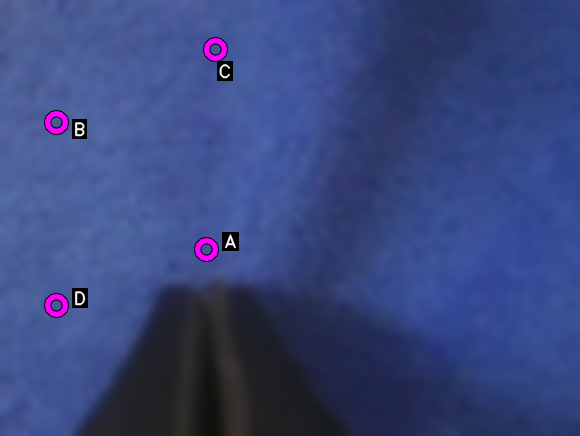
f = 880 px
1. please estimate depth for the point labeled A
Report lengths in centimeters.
~11.8 cm
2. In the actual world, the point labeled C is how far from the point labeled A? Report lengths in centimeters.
~2.8 cm
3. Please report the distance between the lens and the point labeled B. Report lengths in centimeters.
~12.0 cm
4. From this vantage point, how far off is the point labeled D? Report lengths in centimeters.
~11.6 cm
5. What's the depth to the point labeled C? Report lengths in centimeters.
~12.2 cm
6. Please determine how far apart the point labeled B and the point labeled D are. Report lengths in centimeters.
~2.5 cm
